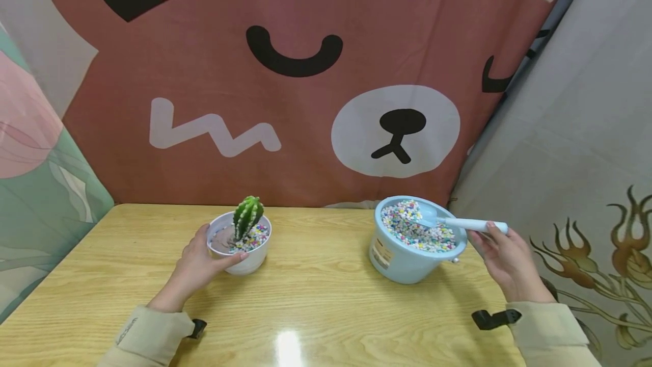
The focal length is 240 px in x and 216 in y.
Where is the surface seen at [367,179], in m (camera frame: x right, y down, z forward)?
(0.126, -0.013, 0.700)

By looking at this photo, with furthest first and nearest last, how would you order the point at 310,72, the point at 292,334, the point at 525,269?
the point at 310,72 → the point at 292,334 → the point at 525,269

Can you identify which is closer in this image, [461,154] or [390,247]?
[390,247]

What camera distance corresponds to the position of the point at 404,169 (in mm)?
678

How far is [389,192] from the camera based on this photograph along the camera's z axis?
2.418 ft

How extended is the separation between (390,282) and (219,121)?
567mm

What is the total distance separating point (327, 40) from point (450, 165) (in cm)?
49.5

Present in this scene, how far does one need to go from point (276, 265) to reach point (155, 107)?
46.1cm

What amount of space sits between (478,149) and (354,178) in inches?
14.86

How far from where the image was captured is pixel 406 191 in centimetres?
73.1

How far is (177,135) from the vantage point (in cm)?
54.8

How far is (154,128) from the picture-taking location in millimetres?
532

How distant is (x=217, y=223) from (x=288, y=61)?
1.302ft

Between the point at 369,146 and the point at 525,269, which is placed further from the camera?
the point at 369,146

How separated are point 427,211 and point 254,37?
50.2cm

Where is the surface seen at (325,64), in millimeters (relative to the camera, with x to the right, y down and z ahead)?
(4, -267, 488)

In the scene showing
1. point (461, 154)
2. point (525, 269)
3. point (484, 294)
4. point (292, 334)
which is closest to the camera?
point (525, 269)

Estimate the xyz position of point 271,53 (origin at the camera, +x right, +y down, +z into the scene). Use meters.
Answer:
(-0.098, -0.274, 0.455)

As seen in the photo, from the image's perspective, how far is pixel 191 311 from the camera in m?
0.457

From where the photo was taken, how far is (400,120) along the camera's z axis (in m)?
0.575

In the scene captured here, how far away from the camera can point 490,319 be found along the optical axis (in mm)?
375

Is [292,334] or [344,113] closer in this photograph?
[292,334]

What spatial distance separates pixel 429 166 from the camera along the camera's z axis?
674 mm
